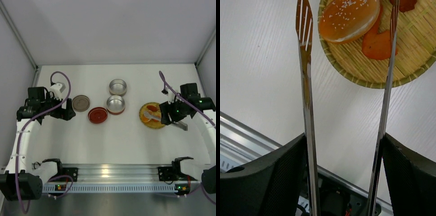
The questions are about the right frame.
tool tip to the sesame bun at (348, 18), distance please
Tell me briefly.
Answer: About 138 millimeters.
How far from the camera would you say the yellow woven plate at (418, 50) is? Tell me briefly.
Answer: Its depth is about 247 millimeters.
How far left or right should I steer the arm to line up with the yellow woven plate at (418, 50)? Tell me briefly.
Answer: Best guess: 103 millimeters right.
